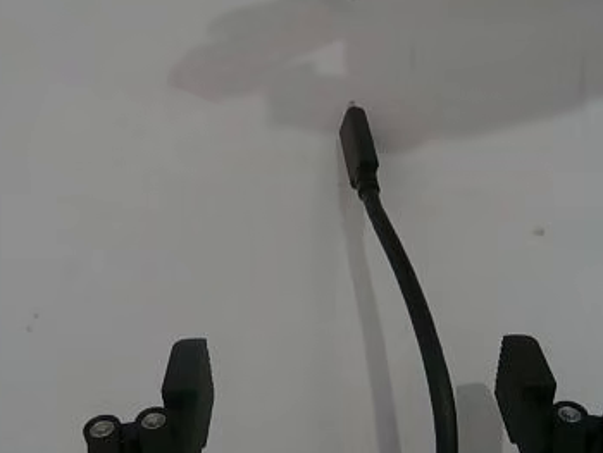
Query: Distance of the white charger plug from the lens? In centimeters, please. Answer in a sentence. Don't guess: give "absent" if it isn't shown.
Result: absent
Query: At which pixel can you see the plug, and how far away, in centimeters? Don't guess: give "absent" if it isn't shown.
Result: <354, 145>, 23.7cm
